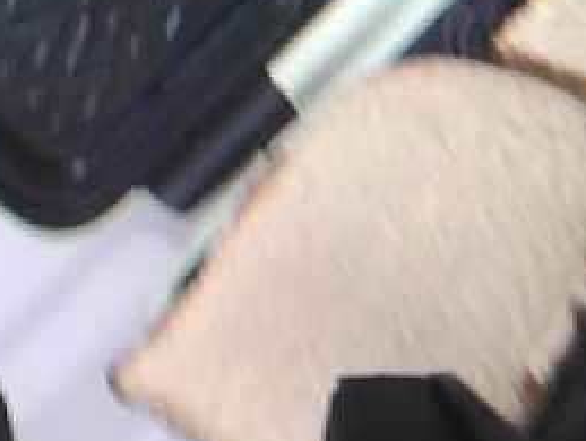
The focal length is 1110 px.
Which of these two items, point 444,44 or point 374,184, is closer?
point 374,184

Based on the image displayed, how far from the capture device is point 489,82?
1.043ft

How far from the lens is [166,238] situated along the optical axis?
0.43m

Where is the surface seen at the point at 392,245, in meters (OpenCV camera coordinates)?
(0.027, 0.007, 0.310)

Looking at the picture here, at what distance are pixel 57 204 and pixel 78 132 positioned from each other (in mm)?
23

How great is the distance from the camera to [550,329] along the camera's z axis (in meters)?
0.29

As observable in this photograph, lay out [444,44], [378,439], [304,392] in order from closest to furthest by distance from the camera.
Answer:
1. [378,439]
2. [304,392]
3. [444,44]

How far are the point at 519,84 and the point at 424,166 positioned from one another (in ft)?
0.11

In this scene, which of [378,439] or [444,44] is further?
[444,44]

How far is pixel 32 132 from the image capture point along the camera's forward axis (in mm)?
312

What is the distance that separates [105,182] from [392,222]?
0.285 feet

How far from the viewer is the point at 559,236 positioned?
294 mm

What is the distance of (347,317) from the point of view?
0.31 meters

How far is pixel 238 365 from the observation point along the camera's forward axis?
31.0 cm

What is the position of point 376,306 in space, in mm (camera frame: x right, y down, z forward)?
(22, 23, 304)

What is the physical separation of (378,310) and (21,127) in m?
0.11

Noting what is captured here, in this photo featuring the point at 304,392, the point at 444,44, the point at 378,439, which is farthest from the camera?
the point at 444,44

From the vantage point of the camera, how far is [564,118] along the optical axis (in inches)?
12.02

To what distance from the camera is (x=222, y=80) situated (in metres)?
0.34

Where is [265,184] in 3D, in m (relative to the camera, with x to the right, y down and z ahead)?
(-0.008, -0.011, 0.334)

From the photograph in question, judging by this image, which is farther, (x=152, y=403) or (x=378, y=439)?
(x=152, y=403)

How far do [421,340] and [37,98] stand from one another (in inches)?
4.87

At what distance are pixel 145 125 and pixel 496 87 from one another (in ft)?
0.34
